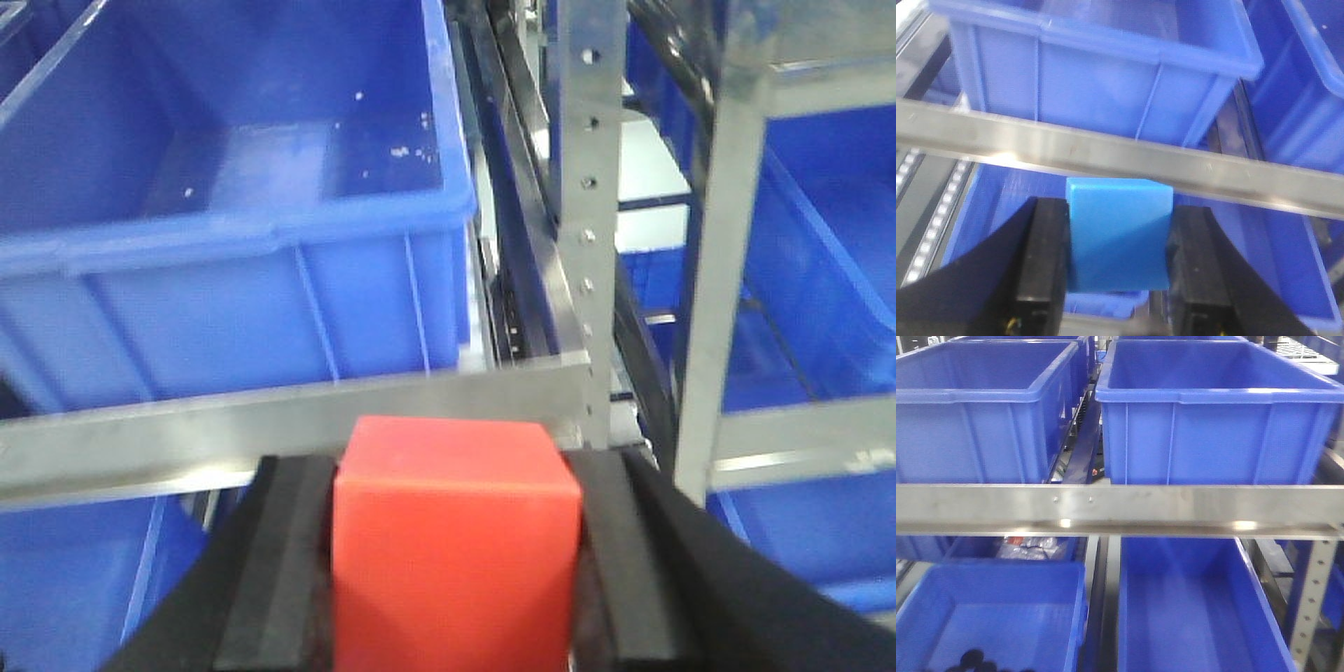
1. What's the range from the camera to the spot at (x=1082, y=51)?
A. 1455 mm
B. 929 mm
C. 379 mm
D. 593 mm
C
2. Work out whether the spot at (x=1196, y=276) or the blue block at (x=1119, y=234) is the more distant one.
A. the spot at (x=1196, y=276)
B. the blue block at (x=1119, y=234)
B
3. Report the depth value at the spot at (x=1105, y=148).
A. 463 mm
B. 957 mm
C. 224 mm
A
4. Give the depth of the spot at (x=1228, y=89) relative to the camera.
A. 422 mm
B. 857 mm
A
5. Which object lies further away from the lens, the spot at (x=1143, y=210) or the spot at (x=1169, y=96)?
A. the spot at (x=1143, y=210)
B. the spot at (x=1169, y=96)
B
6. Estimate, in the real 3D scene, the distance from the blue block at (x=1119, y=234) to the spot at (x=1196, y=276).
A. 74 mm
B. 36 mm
B
